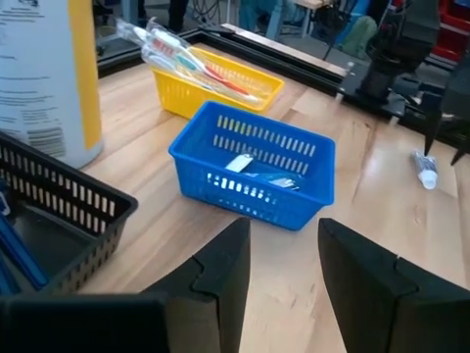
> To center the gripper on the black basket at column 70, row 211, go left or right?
left
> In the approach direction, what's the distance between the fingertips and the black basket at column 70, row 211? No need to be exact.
approx. 13 centimetres
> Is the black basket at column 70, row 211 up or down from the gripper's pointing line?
down
